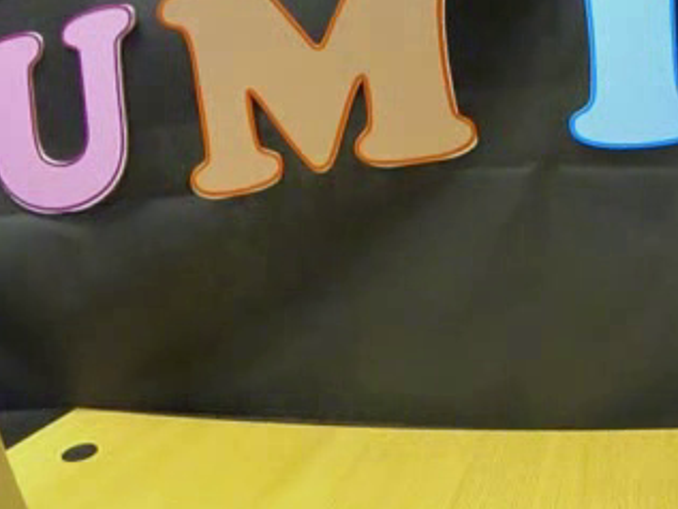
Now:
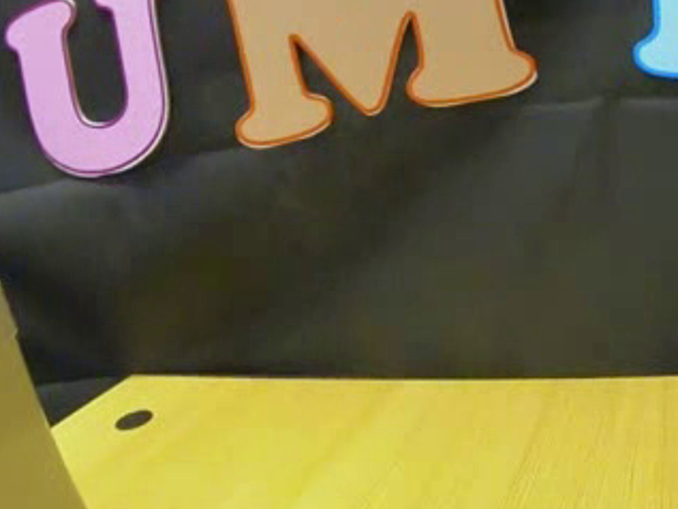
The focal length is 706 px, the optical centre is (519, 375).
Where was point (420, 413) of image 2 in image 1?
[353, 459]
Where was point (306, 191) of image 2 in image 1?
[253, 241]
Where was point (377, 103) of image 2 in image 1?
[326, 161]
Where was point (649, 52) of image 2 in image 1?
[583, 122]
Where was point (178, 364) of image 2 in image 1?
[122, 402]
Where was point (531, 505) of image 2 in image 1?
out of view
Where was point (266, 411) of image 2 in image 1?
[206, 452]
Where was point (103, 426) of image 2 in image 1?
[51, 457]
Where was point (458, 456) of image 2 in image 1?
[389, 501]
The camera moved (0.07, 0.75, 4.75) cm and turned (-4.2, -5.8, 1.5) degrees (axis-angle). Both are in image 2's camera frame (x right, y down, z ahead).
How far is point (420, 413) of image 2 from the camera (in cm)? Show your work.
Match in image 1: (353, 459)
Lens distortion: too large to triangulate
Depth ≈ 74.0 cm
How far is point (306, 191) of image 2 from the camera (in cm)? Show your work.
Match in image 1: (253, 241)
Lens distortion: too large to triangulate
Depth ≈ 80.4 cm
